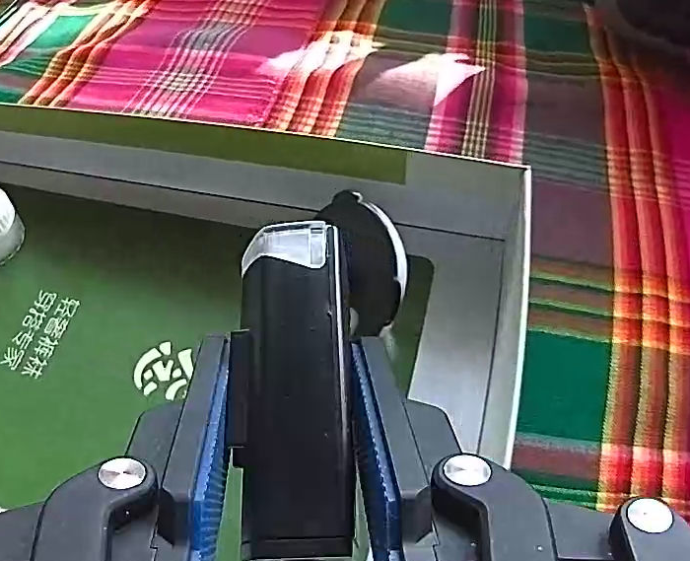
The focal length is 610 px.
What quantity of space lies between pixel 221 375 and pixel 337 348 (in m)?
0.021

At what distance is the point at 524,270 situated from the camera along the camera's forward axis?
0.153 m

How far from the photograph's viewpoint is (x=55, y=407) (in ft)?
0.557

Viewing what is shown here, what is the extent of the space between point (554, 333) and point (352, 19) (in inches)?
7.70

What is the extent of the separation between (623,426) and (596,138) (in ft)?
0.414

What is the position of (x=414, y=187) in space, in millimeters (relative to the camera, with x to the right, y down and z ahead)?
(22, -29, 189)

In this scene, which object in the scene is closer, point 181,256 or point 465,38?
point 181,256

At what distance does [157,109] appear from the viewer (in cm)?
25.3

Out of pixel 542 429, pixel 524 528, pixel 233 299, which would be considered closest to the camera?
pixel 524 528

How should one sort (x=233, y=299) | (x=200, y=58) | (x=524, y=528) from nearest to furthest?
1. (x=524, y=528)
2. (x=233, y=299)
3. (x=200, y=58)

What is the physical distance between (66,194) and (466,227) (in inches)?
6.01

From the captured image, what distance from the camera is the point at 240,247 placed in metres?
0.204

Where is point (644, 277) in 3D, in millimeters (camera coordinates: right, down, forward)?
(104, 2, 194)

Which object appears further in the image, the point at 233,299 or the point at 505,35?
the point at 505,35

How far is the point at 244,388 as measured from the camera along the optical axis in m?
0.107

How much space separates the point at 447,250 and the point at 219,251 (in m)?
0.077

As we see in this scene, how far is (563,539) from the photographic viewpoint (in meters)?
0.073

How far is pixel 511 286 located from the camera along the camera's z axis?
0.171m

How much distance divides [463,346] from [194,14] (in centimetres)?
23.5

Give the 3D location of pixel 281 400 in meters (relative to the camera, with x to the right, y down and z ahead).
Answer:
(-0.011, 0.021, 0.104)

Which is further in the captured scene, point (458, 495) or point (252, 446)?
point (252, 446)

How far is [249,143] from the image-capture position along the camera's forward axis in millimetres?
192

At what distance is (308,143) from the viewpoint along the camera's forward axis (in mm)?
187
